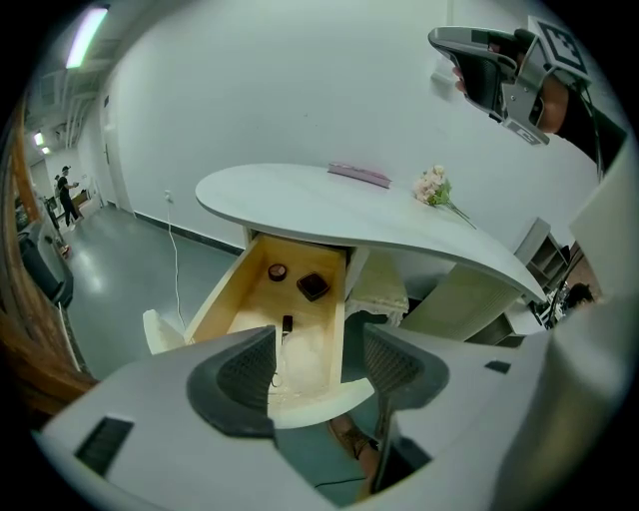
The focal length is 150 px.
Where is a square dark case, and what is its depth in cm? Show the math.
Pixel: (312, 286)
Edges: (302, 293), (325, 278)
Apparent span = √((325 - 302)² + (293 - 278)²) = 27 px
Physical span ≈ 6.9 cm
Distance = focal length · physical span / apparent span = 150 · 6.9 / 27 = 38.3 cm
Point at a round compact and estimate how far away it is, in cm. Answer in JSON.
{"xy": [277, 272], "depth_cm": 38.4}
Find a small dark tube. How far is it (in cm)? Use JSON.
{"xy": [287, 324], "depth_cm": 29.1}
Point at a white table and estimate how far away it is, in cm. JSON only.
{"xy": [301, 205], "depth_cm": 21.7}
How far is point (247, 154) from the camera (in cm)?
67.0
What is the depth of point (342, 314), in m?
0.232
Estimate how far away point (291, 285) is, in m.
0.380
